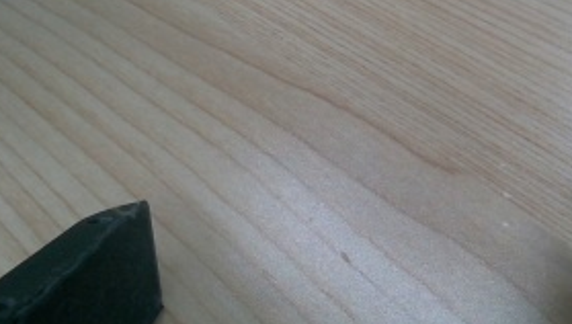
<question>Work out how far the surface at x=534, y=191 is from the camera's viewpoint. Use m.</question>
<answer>0.100 meters</answer>
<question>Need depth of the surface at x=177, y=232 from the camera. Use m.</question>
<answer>0.105 meters</answer>
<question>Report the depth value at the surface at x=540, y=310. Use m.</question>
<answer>0.086 meters</answer>
